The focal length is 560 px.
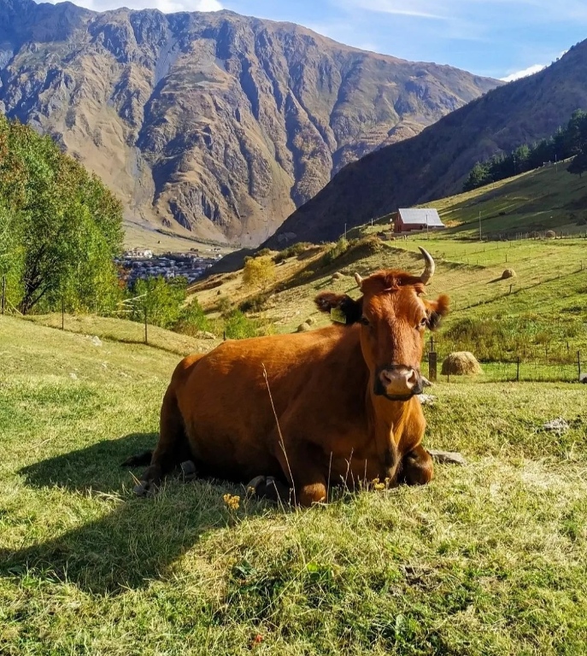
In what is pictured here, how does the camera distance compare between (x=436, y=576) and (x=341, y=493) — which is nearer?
(x=436, y=576)

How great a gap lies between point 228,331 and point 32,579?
39212 mm

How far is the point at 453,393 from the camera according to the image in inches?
508

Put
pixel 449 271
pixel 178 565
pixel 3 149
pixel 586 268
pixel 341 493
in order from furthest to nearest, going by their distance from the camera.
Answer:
pixel 449 271 → pixel 586 268 → pixel 3 149 → pixel 341 493 → pixel 178 565

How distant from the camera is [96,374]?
77.0 feet

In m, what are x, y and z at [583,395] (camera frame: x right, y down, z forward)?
(6.95, 1.61, 13.32)

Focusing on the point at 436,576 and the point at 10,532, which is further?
the point at 10,532

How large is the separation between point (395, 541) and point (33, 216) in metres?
47.6

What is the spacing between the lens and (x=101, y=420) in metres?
12.2

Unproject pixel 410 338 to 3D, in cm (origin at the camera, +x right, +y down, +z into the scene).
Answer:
(120, 11, 571)

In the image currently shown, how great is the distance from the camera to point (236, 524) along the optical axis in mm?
5758

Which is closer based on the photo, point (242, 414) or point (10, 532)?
point (10, 532)

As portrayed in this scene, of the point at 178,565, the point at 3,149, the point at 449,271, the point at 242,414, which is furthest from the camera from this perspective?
the point at 449,271

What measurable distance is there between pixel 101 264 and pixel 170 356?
71.6 feet

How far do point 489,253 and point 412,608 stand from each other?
63223 mm

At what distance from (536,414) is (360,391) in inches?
207

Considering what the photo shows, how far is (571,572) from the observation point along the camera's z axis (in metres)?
4.86

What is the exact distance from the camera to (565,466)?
26.7ft

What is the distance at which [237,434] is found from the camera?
7875 mm

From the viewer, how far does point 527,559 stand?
5.07m

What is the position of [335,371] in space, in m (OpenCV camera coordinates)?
(0.53, 0.56, 7.09)

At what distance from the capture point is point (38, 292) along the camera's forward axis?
52.0 m

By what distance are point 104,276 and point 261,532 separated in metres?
51.2
